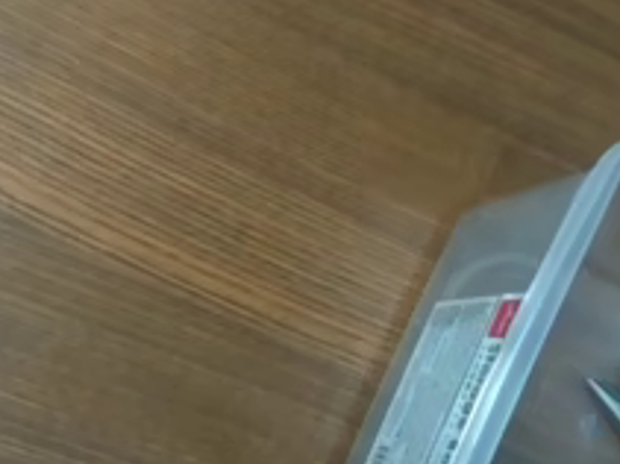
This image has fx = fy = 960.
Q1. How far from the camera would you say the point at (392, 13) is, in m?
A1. 0.356 m or so.

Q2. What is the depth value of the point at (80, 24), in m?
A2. It's roughly 0.318 m from the lens.

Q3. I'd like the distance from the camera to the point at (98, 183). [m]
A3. Looks like 0.316 m.

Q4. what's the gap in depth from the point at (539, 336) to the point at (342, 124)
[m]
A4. 0.088 m, approximately.

